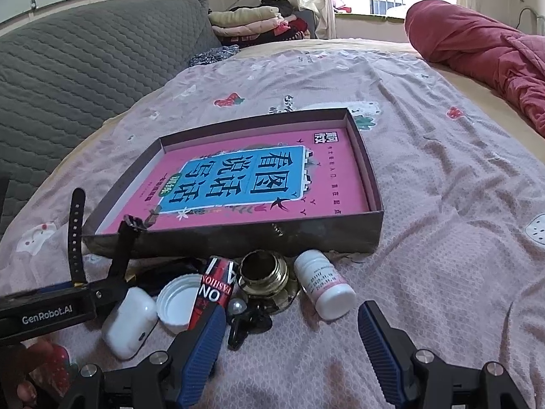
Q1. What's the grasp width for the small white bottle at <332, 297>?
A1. Something like 1.0 inches.

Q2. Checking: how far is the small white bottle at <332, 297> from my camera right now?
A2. About 6.0 inches.

